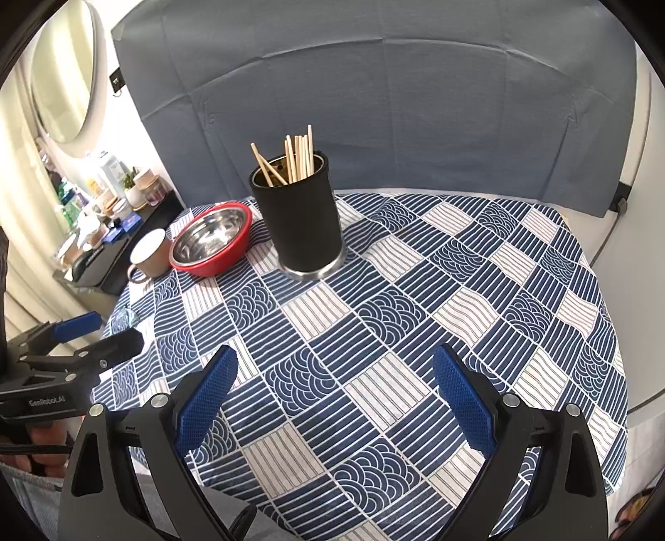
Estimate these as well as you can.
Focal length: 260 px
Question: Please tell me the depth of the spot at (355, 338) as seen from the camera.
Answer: Around 32.1 centimeters.

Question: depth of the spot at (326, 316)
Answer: Around 35.1 centimeters.

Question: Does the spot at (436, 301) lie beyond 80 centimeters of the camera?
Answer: No.

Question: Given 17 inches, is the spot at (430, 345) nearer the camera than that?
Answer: Yes.

